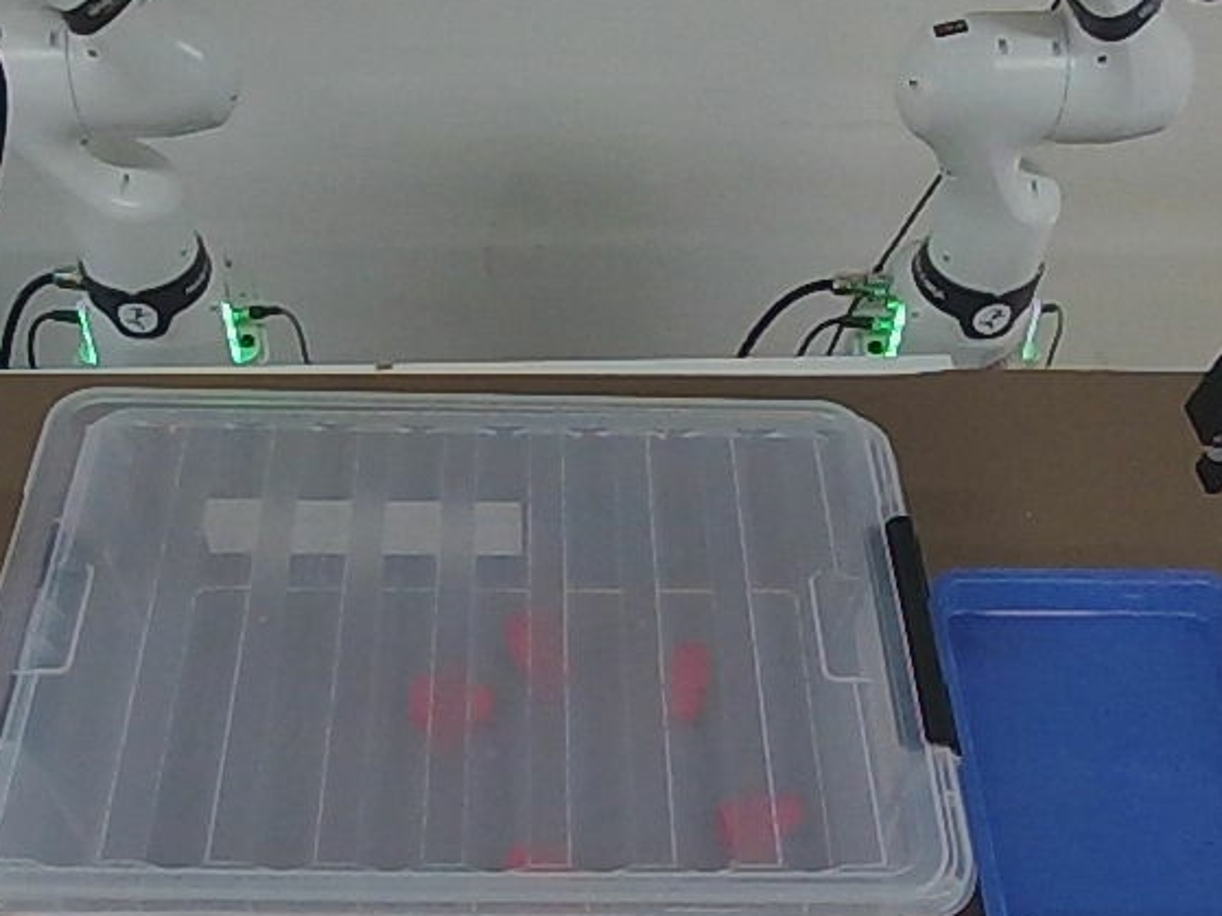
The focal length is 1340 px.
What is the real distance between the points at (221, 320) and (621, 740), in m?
0.746
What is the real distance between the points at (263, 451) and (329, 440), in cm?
4.6
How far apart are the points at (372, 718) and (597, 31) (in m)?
1.148
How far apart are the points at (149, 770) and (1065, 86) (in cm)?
91.2
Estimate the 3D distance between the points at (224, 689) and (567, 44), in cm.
114.4
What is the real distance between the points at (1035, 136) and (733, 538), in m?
0.523
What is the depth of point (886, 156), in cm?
181.0
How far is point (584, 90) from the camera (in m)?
1.707
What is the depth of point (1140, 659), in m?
1.062
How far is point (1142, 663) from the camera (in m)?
1.060
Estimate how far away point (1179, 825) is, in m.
0.977
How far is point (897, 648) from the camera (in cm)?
86.1
